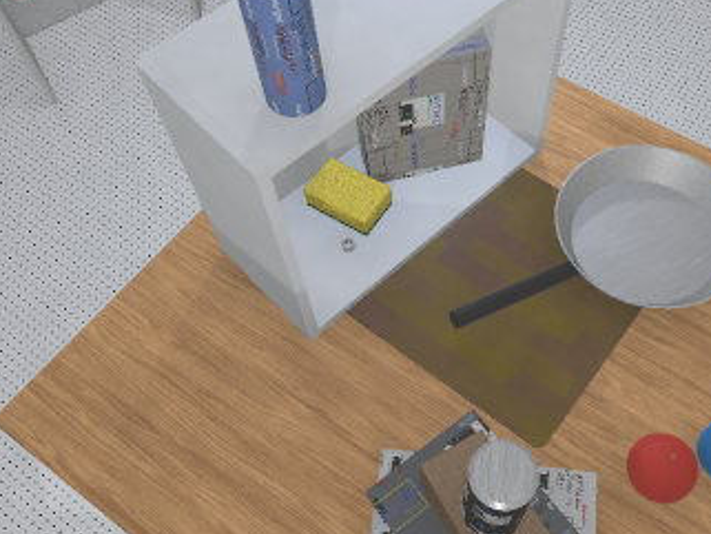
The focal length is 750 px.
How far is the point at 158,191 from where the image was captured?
182.8 cm

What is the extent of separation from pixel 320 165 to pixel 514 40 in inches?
11.64

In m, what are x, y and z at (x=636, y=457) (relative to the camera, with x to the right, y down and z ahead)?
(0.290, 0.197, 0.743)

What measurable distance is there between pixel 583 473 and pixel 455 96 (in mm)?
452

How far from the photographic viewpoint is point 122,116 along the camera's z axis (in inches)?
77.04

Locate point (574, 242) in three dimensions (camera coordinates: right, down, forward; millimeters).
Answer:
(279, -31, 932)

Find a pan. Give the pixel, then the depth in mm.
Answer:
(641,233), 930 mm

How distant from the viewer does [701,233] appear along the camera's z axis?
0.922m

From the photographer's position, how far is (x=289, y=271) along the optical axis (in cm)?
76.0

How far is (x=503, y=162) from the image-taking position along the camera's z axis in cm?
99.4

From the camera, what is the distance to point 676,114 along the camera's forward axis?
181.4 centimetres

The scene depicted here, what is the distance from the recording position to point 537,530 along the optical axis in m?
0.643

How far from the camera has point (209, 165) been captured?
2.387 feet

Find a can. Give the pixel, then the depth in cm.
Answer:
(280, 29), 56.5 cm

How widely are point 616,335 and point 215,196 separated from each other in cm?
48.7
